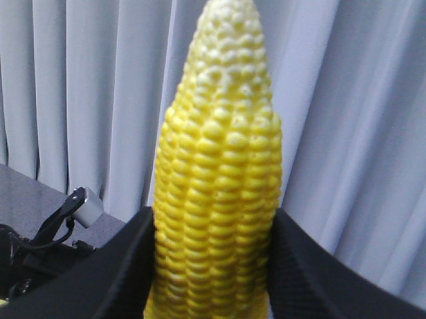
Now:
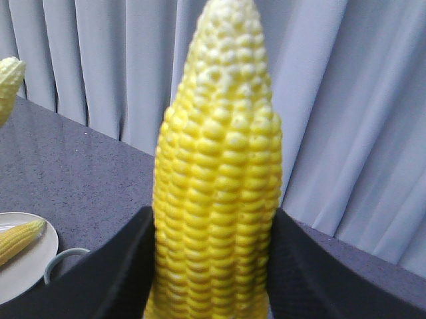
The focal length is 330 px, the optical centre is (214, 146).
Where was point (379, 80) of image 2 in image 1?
[346, 158]
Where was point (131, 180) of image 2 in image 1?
hidden
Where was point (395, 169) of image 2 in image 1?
[369, 242]
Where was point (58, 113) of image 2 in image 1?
[37, 181]
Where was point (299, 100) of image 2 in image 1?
hidden
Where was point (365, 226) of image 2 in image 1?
hidden
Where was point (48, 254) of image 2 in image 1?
out of view
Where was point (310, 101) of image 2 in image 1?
[285, 175]
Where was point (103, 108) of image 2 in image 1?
[84, 177]
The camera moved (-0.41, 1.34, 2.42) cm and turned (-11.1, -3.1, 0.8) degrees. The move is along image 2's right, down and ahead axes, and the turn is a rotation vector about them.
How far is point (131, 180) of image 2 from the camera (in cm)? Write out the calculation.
Match in image 1: hidden, so can't triangulate
Estimated depth ~ 78.5 cm
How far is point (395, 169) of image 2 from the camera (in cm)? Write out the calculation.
Match in image 1: (369, 242)
Lens distortion: small
Corrected for the turn = (369, 242) rotated by (11.1, 3.1, -0.8) degrees = (386, 175)
Shift in x = 386 - 395 = -9 px, too small to triangulate
Estimated depth ~ 62.4 cm
